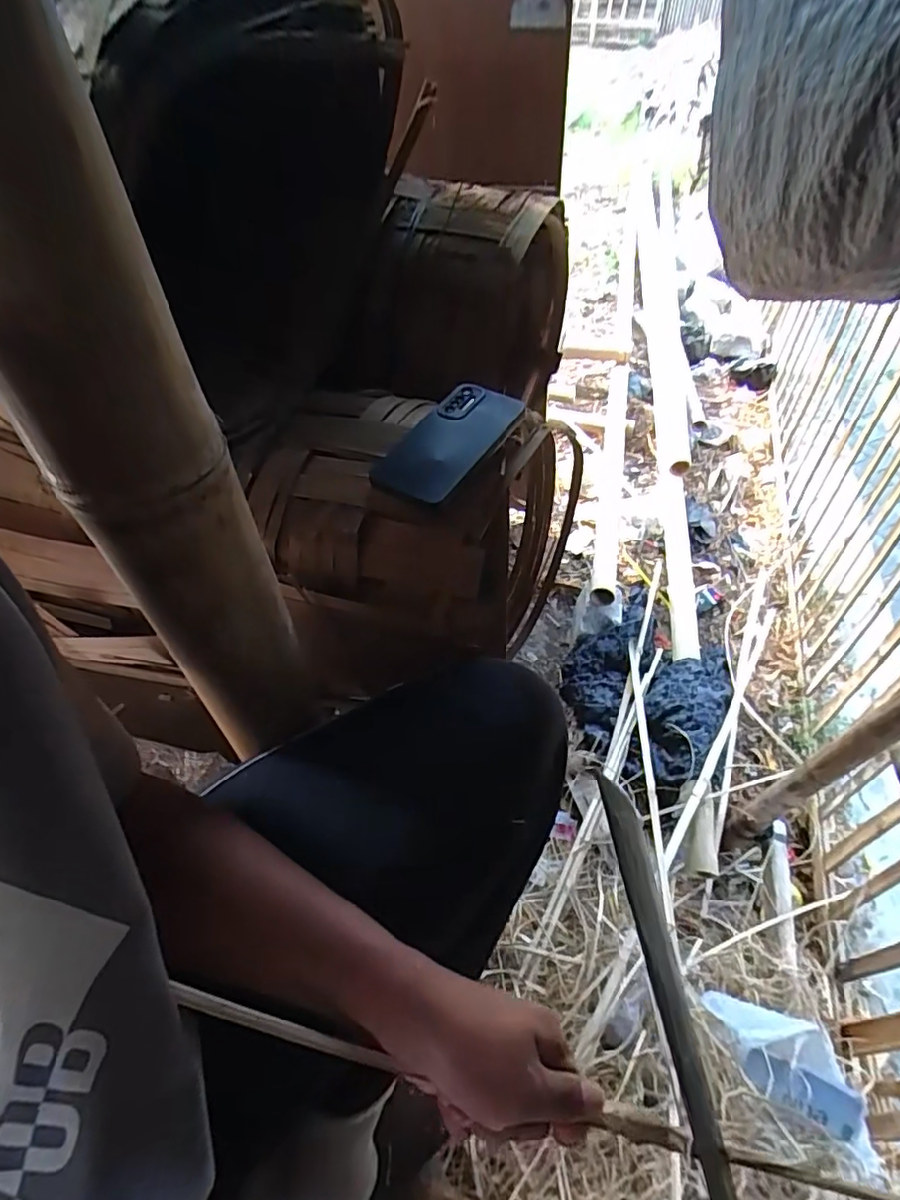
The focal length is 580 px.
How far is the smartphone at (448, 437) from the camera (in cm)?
51.8
